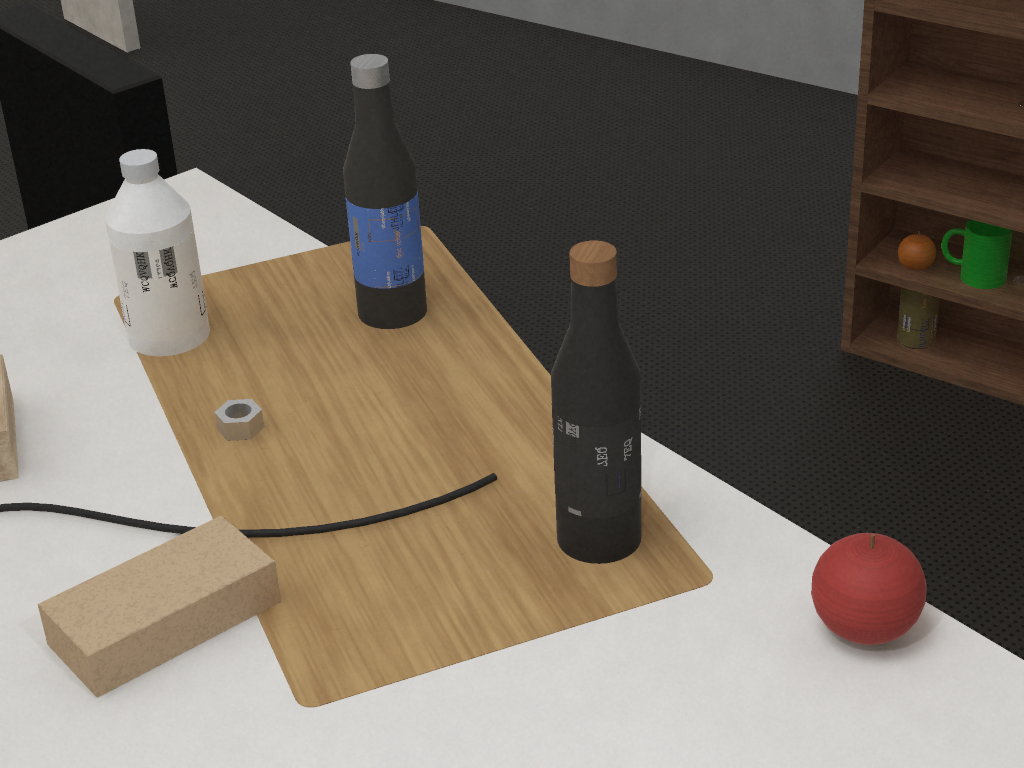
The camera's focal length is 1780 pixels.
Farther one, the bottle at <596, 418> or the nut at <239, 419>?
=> nut
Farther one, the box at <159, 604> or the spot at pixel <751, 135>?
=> spot at pixel <751, 135>
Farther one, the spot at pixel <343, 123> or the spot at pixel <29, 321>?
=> spot at pixel <343, 123>
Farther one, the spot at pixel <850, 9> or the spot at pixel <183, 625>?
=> spot at pixel <850, 9>
